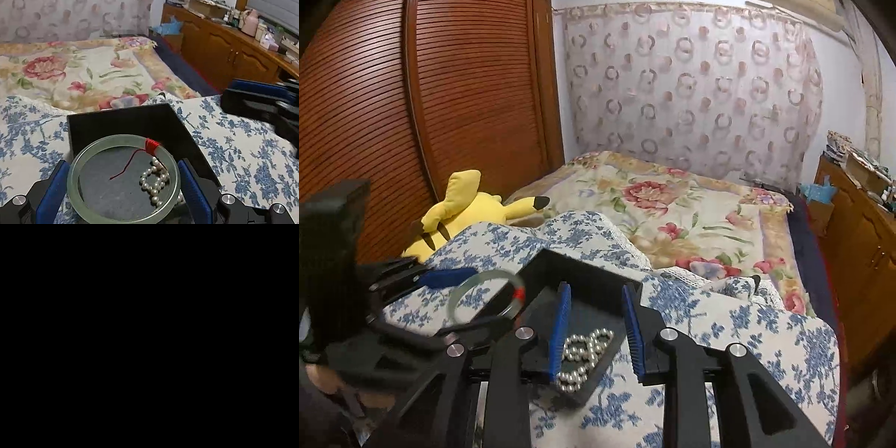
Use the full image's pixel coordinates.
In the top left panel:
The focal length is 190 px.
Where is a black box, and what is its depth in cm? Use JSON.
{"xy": [124, 120], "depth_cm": 22.9}
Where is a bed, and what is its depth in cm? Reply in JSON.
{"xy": [88, 69], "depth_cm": 97.6}
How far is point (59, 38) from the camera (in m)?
1.816
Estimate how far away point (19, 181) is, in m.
0.194
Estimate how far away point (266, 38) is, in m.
1.043
